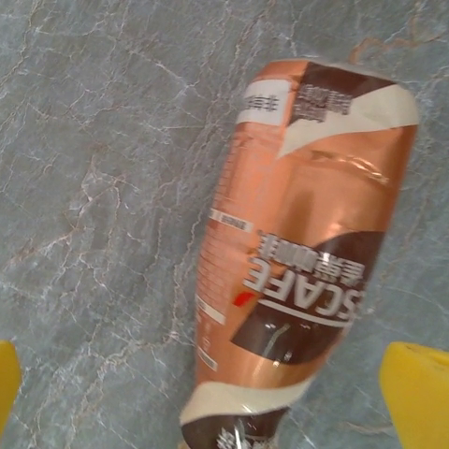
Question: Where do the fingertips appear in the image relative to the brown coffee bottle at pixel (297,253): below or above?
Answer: The fingertips appear below the brown coffee bottle at pixel (297,253) in the image.

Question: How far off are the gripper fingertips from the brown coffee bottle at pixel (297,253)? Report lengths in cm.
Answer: From the fingertips, the distance to the brown coffee bottle at pixel (297,253) comes to 4.1 centimetres.

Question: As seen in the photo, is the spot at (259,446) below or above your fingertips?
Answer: The spot at (259,446) appears below the fingertips in the photo.

